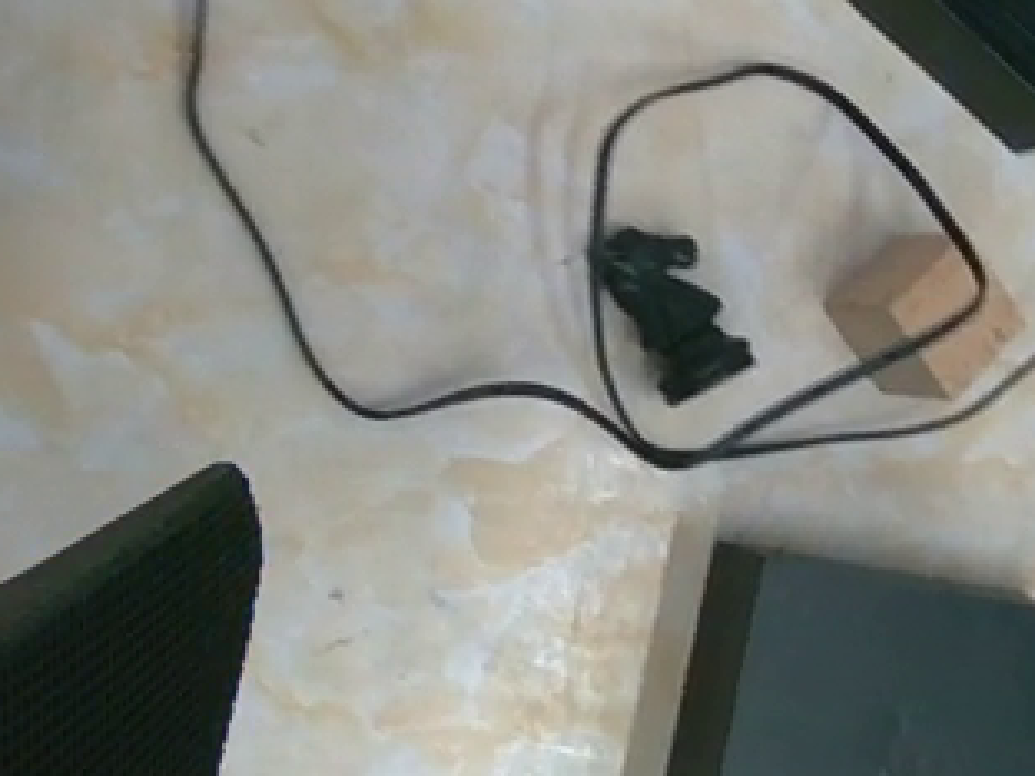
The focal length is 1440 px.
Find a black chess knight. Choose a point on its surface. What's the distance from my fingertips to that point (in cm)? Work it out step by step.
Where the fingertips would meet: pixel (677, 505), depth ~ 14.9 cm
Black chess knight: pixel (668, 293), depth ~ 33.2 cm
Forward = object depth - fingertip depth = 33.2 - 14.9 = 18.3 cm
Right of the fingertips ~ -0.2 cm
Down from the fingertips ~ -2.5 cm
Total distance = sqrt(forward**2 + right**2 + down**2) = sqrt(18.3**2 + (-0.2)**2 + (-2.5)**2) = 18.5 cm
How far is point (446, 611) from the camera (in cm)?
32.2
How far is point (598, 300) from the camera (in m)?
0.328
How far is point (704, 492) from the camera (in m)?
0.350
